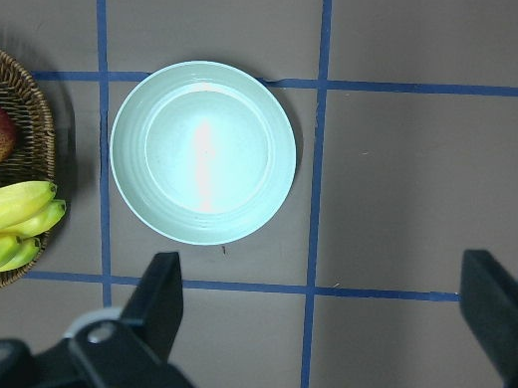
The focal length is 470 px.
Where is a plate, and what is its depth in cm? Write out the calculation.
Position in the image: (204, 149)
Endpoints: (110, 152), (295, 152)
Apparent size = 295 - 110 = 185 px
True size ~ 19.8 cm
Distance from the camera = focal length * true size / apparent size = 470 * 19.8 / 185 = 50.3 cm
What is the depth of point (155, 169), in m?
0.517
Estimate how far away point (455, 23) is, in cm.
48.8
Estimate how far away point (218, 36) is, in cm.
49.7
